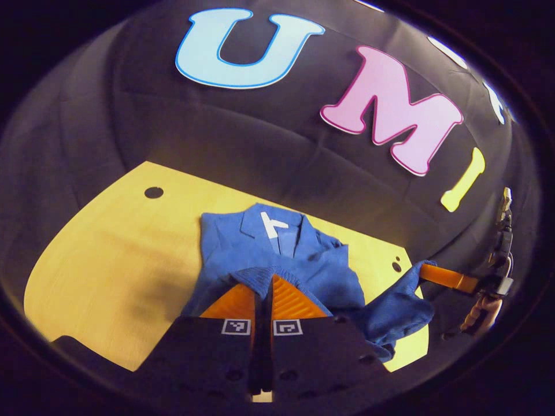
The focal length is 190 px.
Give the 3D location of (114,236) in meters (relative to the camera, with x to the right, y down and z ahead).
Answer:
(-0.349, 0.067, 0.278)

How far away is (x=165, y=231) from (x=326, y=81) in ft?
1.711

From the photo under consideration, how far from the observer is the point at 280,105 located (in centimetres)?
35.9

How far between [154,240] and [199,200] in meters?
0.182

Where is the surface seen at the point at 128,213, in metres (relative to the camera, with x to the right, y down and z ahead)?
(-0.356, 0.012, 0.339)

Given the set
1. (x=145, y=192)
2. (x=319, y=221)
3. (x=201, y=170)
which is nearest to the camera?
(x=145, y=192)

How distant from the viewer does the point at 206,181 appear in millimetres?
537

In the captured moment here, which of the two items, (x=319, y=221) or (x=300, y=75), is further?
(x=319, y=221)

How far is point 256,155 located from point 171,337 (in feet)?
1.520

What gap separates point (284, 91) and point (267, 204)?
364 millimetres

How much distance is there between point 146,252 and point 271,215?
33.5cm

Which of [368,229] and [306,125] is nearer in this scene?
[306,125]

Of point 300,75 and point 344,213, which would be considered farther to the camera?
point 344,213

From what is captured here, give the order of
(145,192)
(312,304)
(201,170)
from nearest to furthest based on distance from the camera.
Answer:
1. (312,304)
2. (145,192)
3. (201,170)

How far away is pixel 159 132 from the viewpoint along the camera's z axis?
399 mm

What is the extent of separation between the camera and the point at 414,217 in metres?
0.547

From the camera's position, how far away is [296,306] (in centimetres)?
9.6

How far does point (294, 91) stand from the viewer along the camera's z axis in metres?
0.331

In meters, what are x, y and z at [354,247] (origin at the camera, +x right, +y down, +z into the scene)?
(0.249, 0.140, 0.549)

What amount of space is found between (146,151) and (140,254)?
1.248 ft

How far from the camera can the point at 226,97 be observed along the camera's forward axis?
13.55 inches

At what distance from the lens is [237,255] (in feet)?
1.158

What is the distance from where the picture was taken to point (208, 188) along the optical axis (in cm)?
51.8
